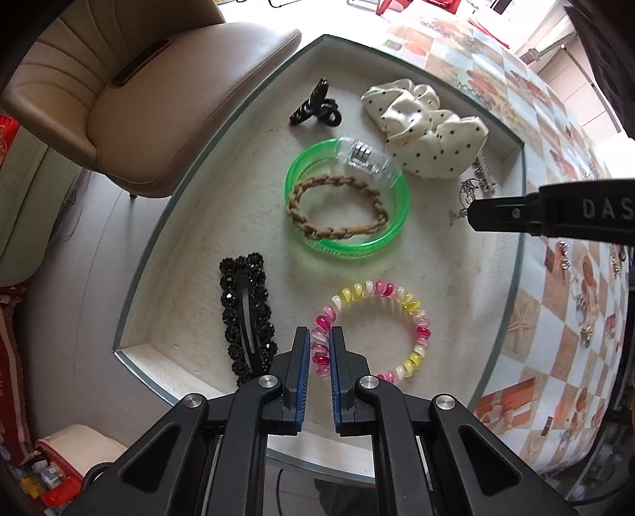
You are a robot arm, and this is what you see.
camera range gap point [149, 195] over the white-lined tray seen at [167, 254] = 16 cm
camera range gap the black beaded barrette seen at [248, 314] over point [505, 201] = 4 cm
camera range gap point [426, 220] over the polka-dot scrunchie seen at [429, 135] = 3 cm
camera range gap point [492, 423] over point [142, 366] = 4 cm
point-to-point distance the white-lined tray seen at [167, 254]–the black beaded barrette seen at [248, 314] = 6 cm
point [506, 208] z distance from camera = 9 cm
